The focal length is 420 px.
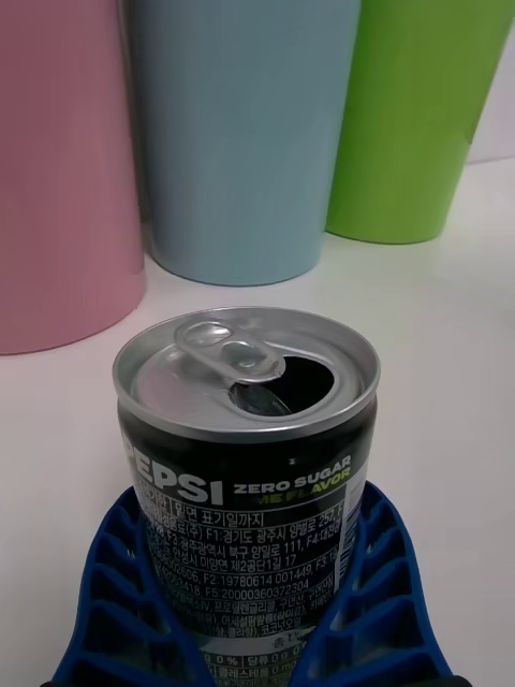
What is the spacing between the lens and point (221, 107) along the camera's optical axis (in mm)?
246

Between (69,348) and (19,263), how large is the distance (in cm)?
5.8

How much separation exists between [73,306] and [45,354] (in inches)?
1.33

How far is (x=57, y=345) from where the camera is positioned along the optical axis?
25.1 cm

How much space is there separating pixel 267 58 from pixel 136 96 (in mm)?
89

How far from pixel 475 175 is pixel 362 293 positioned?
16.32 inches

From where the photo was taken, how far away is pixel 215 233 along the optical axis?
0.968ft

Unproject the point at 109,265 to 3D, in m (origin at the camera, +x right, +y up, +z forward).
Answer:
(-0.088, 0.048, 0.253)

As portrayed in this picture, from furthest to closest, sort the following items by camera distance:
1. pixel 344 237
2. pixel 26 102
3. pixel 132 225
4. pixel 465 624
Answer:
pixel 344 237 → pixel 132 225 → pixel 26 102 → pixel 465 624

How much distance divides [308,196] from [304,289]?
6.7cm

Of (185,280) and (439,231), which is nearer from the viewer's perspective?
(185,280)

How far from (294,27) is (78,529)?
0.269 m

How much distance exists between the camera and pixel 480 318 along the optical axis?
11.69 inches

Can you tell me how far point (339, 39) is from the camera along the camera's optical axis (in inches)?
9.71

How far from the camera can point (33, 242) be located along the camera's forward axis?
21.4 centimetres

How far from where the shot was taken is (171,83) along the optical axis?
245 mm

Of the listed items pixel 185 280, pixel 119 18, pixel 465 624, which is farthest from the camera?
pixel 185 280

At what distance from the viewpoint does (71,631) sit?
5.30 inches

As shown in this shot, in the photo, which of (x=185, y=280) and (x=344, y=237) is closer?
(x=185, y=280)

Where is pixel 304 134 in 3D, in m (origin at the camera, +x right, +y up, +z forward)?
(0.031, 0.134, 0.267)

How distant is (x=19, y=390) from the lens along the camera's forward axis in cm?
22.5

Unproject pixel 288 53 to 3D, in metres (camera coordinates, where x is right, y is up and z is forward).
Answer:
(0.018, 0.164, 0.234)

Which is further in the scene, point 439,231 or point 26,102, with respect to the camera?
point 439,231
